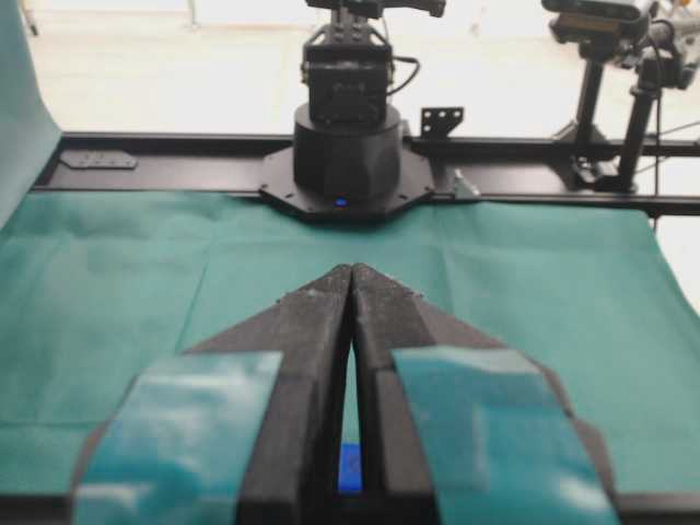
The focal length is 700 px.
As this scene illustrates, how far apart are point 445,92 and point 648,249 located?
8.028 feet

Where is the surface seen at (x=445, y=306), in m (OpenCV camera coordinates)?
(0.098, 0.045, 0.638)

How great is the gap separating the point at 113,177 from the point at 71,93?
7.931 ft

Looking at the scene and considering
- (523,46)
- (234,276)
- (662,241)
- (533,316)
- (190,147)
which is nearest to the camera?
(533,316)

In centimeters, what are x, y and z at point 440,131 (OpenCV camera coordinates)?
(13.9, -17.2, 94.8)

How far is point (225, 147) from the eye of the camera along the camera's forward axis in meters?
0.937

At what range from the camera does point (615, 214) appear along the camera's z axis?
78.0cm

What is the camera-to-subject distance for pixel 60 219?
0.763m

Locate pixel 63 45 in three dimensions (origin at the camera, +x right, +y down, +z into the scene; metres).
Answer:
(-1.445, -1.120, 3.649)

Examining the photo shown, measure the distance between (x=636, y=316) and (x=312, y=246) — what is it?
31.7 centimetres

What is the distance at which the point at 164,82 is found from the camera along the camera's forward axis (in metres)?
3.161

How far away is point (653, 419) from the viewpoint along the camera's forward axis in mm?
93

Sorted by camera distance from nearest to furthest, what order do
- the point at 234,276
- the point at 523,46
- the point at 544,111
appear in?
1. the point at 234,276
2. the point at 544,111
3. the point at 523,46

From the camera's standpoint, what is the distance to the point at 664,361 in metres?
0.101

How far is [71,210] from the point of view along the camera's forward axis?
772mm

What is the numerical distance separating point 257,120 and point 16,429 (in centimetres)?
275.4

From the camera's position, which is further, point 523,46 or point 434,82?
point 523,46

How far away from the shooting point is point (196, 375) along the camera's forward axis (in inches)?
2.86

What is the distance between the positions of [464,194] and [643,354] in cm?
69.9

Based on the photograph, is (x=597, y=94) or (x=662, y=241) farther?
(x=597, y=94)

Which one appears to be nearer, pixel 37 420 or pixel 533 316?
pixel 37 420

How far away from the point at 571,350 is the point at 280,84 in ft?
10.331

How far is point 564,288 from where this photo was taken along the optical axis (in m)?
0.663
